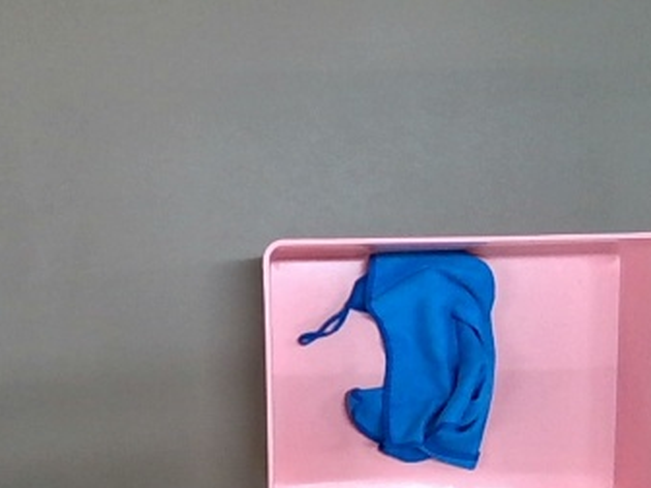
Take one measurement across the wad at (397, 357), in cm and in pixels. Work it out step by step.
True size ~ 17.4 cm
Endpoints: (397, 252), (397, 457)
Size in the image = 457 - 252 = 205 px
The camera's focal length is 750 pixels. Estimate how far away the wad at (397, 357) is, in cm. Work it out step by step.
Distance from the camera = focal length * true size / size in the image = 750 * 17.4 / 205 = 63.7 cm
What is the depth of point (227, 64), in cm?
61.4
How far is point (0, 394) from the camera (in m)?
0.647
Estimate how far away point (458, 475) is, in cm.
66.2
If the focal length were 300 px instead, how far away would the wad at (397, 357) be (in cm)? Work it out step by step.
Distance from the camera = focal length * true size / size in the image = 300 * 17.4 / 205 = 25.5 cm
